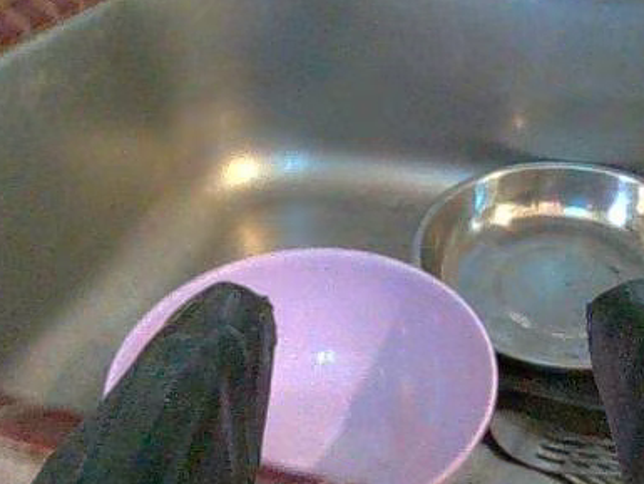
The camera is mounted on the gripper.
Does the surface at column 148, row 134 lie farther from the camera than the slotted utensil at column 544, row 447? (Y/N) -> Y.
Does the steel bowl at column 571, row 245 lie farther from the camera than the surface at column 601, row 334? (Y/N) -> Y.
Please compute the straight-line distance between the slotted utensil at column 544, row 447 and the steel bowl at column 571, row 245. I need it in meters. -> 0.131m.
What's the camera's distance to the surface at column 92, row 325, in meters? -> 0.338m.
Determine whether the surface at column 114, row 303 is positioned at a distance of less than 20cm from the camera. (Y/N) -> N.
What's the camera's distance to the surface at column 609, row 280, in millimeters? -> 343mm.
